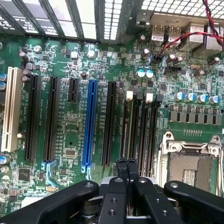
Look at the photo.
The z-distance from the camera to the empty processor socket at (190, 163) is 20.7 cm.
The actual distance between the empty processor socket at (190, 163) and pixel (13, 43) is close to 23.7 cm.
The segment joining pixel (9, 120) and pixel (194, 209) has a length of 17.7 cm.
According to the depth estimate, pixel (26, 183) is 19.9 cm from the camera.
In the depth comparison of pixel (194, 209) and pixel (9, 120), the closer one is pixel (194, 209).
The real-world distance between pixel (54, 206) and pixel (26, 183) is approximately 14.0 cm.
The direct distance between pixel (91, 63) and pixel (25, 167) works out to 13.5 cm.
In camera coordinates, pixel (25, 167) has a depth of 19.9 cm.
